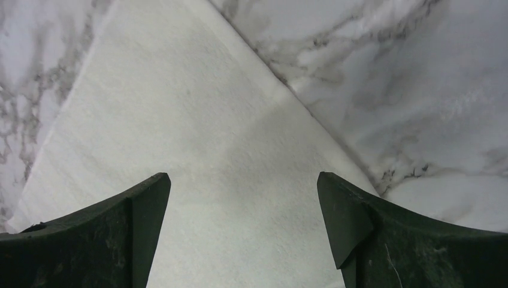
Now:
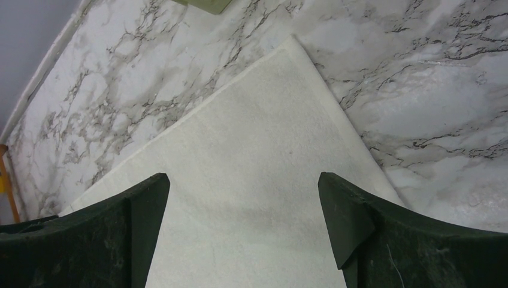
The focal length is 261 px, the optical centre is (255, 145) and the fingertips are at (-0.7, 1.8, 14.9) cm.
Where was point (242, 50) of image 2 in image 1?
out of view
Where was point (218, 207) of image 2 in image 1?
[141, 175]
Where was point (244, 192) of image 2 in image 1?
[160, 152]
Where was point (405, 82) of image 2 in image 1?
out of view
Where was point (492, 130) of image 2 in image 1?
out of view
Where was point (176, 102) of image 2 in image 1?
[64, 66]
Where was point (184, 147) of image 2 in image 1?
[88, 117]
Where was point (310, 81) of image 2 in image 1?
out of view
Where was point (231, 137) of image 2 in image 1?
[126, 90]
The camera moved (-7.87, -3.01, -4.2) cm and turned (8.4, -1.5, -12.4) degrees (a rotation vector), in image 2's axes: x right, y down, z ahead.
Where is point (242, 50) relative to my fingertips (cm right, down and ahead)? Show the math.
In image 1: out of view, so can't triangulate
Depth by eye ~ 28.1 cm
Right of the camera = (x - centre x) * depth / focal length = (242 - 255) * 28.1 / 261 = -1.4 cm
Down from the camera = (y - centre y) * depth / focal length = (50 - 145) * 28.1 / 261 = -10.2 cm
From the fingertips = (right, down, depth) - fingertips = (-1.4, -10.2, 28.1) - (-0.7, 1.8, 14.9) = (-0.7, -12.0, 13.2) cm
Would closing now pinch that exact spot? no
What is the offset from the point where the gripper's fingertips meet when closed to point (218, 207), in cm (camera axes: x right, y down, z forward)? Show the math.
In image 1: (141, 175)
Lens distortion: small
With the camera's turn undone = (141, 175) rotated by (-8.4, 1.5, 12.4) degrees = (139, 189)
Parallax in x = 139 - 218 = -79 px
Pixels from centre = 139 - 255 = -116 px
Depth = (focal length * move right - pixels from centre * move ahead) / parallax = (261 * (-7.87) - (-116) * (-4.2)) / (-79) = (-2054.07 - 487.2) / (-79) = -2541.27 / (-79) = 32.2 cm
Right of the camera = (x - centre x) * depth / focal length = (218 - 255) * 32.2 / 261 = -4.6 cm
Down from the camera = (y - centre y) * depth / focal length = (207 - 145) * 32.2 / 261 = 7.6 cm
From the fingertips = (right, down, depth) - fingertips = (-4.6, 7.6, 32.2) - (-0.7, 1.8, 14.9) = (-3.9, 5.8, 17.3) cm
Would closing now pinch that exact spot? no
